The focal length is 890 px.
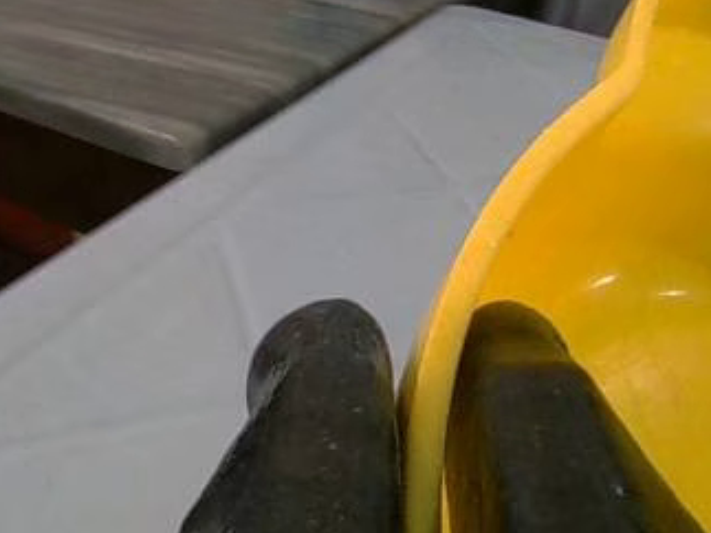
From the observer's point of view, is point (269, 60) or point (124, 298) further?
point (269, 60)

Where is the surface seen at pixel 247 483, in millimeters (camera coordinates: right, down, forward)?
(-8, 16, 65)

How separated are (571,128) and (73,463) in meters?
0.17

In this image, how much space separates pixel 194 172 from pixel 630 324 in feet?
0.81

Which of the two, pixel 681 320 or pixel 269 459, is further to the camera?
pixel 681 320

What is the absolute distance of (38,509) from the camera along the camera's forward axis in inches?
7.90

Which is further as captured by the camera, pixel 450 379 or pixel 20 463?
pixel 20 463

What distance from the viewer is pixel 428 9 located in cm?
61.9

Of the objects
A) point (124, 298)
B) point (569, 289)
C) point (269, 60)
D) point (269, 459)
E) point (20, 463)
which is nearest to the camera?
point (269, 459)

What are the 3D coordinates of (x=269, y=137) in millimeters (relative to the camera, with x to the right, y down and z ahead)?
(-40, -58, 402)

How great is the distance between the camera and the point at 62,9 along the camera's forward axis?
1.651 feet

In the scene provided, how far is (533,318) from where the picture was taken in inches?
3.42

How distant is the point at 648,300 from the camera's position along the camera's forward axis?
148 mm

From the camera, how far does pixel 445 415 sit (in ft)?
0.26

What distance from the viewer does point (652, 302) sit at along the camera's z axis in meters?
0.15

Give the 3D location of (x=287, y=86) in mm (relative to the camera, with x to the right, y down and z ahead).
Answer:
(-35, -91, 452)

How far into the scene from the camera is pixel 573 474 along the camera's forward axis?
0.07 meters

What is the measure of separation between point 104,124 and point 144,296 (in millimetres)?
141

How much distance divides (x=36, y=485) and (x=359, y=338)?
0.504ft

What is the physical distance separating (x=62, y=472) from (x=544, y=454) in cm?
17.2

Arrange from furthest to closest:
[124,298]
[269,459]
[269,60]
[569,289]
1. [269,60]
2. [124,298]
3. [569,289]
4. [269,459]

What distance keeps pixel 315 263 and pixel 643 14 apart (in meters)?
0.22

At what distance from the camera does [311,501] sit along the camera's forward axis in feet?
0.21
